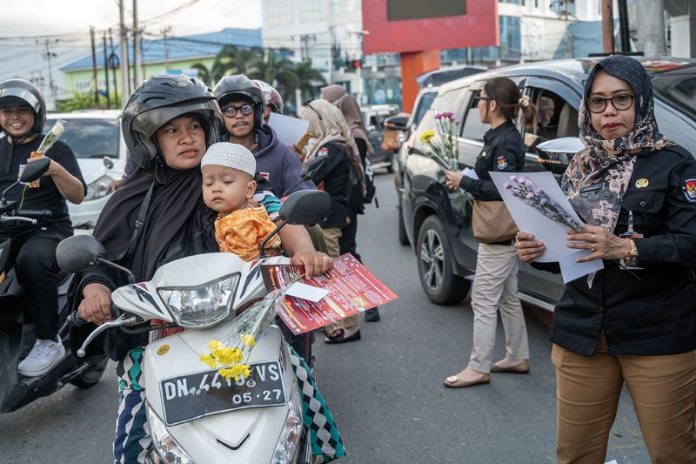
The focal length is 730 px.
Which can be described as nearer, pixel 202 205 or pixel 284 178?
pixel 202 205

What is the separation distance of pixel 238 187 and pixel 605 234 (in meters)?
1.42

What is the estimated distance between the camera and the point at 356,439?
4.29 meters

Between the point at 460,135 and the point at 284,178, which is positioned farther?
the point at 460,135

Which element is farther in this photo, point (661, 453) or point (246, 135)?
point (246, 135)

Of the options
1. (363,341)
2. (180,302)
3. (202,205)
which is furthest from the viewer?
(363,341)

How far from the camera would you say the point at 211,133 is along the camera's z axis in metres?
3.28

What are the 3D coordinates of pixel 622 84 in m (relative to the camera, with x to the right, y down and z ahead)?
(0.99, -0.53, 2.63)

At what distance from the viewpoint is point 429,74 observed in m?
19.8

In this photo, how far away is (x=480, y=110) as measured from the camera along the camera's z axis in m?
4.90

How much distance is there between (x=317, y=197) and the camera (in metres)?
2.87

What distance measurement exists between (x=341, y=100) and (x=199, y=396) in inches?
198

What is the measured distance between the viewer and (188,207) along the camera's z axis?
309 cm

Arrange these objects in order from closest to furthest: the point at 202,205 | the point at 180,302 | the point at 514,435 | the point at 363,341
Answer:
the point at 180,302 < the point at 202,205 < the point at 514,435 < the point at 363,341

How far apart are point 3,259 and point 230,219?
1.92 m

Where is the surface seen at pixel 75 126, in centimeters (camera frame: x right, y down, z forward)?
(-409, -158, 1098)

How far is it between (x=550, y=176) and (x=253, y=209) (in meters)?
1.21

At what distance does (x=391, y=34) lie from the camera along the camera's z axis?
3338cm

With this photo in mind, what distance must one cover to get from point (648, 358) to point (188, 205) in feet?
6.24

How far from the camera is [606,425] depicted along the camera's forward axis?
2.83m

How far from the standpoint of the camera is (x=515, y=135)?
470cm

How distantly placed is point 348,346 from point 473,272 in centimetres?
120

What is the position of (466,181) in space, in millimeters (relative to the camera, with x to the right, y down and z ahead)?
(771, -327, 4758)
